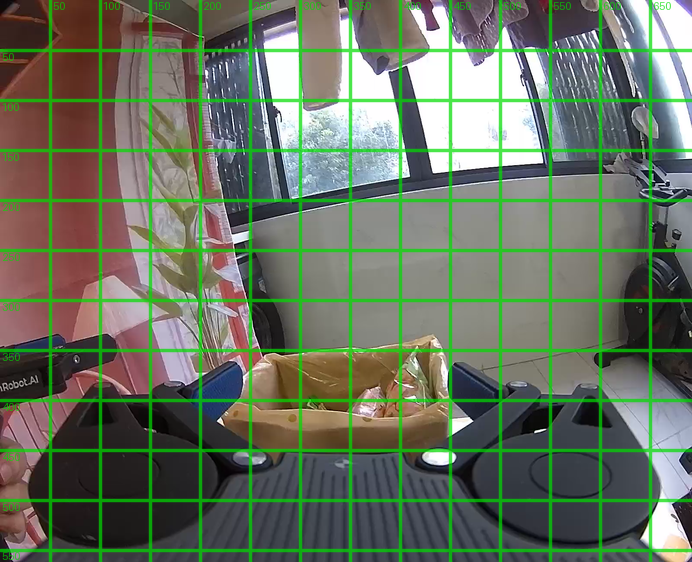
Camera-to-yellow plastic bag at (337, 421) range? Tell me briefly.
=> Maybe 1.1 ft.
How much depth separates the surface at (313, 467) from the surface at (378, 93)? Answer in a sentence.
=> The surface at (378, 93) sits 4.8 ft further back.
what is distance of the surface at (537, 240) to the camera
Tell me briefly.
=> Depth: 4.6 ft.
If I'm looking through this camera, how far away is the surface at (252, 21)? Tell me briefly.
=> Estimated at 4.7 ft.
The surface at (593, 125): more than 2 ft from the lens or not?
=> yep
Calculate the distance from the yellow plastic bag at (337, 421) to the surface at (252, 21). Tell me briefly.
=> Close to 7.1 ft.
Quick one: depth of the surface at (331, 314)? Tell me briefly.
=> Roughly 5.5 ft.
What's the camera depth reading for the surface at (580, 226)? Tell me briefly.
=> Close to 4.4 ft.
